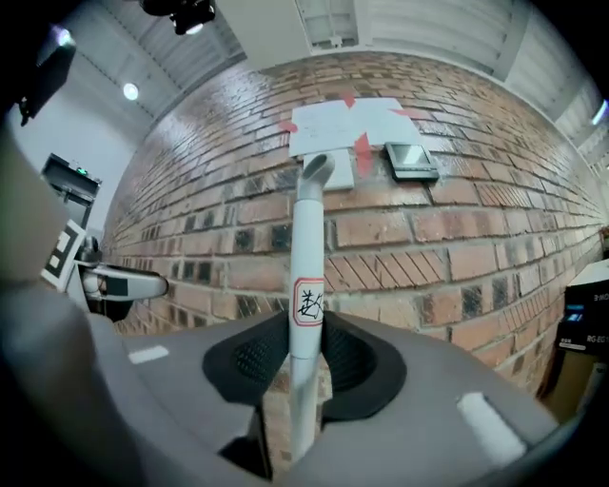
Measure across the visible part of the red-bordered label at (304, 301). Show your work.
True span ≈ 2.1 cm
Endpoints: (293, 301), (323, 302)
Span in pixels = √((323 - 293)² + (302 - 301)²) = 30 px
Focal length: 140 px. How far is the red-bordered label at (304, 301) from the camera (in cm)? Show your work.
Depth = focal length × true span / span in pixels = 140 × 2.1 / 30 = 9.8 cm
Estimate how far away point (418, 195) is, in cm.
19.8
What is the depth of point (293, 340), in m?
0.094
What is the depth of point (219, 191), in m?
0.318
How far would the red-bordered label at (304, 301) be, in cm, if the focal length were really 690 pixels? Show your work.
Depth = focal length × true span / span in pixels = 690 × 2.1 / 30 = 48.3 cm
